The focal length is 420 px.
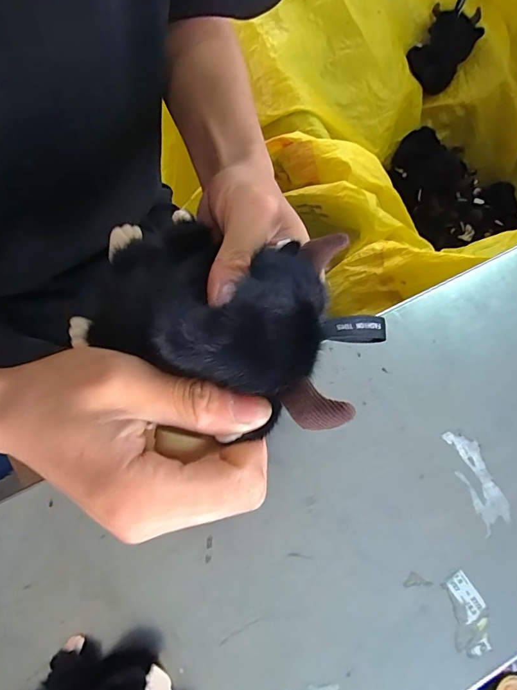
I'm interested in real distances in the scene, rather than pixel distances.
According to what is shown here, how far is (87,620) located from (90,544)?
1.73 inches

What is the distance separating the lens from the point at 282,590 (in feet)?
0.882

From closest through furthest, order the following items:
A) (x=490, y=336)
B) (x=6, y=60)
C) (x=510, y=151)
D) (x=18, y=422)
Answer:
(x=18, y=422), (x=6, y=60), (x=490, y=336), (x=510, y=151)

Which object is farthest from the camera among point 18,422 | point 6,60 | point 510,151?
point 510,151

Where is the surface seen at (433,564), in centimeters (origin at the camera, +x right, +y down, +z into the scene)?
(11.7, 14.6, 27.8)

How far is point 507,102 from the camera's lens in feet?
2.504

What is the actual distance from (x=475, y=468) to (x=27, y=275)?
0.393 m

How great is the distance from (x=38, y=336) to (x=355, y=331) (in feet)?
0.966

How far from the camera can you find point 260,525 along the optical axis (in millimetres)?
280

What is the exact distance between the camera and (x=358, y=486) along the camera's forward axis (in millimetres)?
290

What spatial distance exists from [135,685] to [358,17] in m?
0.859

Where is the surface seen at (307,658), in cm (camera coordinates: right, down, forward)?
(3.0, 19.5, 25.7)

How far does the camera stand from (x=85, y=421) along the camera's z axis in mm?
163

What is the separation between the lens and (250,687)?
25.1 cm

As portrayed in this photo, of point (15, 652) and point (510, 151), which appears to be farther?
point (510, 151)

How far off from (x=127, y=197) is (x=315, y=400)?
29.4 centimetres

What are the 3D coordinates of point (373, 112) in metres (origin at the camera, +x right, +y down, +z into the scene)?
(0.189, -0.382, 0.698)

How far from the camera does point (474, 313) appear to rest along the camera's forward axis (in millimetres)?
347

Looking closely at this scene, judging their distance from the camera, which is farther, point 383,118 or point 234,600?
point 383,118

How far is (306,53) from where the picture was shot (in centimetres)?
67.0

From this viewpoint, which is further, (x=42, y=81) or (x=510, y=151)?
(x=510, y=151)

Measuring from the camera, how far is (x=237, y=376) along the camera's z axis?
0.555 feet
